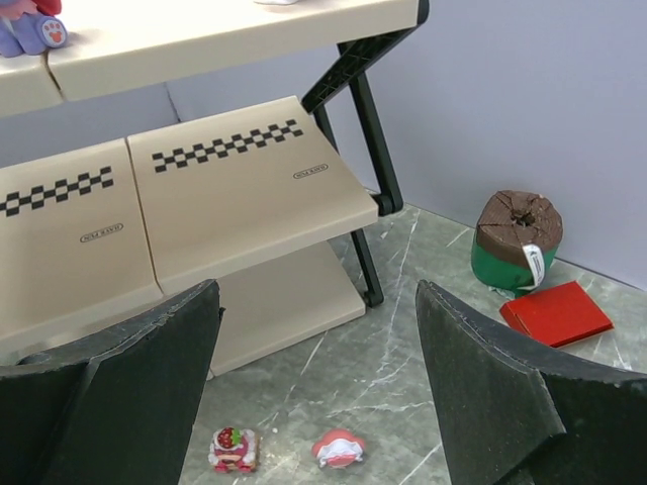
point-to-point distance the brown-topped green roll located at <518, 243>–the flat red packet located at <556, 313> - 12.6 cm
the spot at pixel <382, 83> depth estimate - 61.5 cm
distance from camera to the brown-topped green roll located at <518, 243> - 54.6 cm
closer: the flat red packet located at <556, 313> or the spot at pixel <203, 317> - The spot at pixel <203, 317>
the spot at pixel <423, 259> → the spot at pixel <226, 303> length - 32.4 cm
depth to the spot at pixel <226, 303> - 58.2 cm
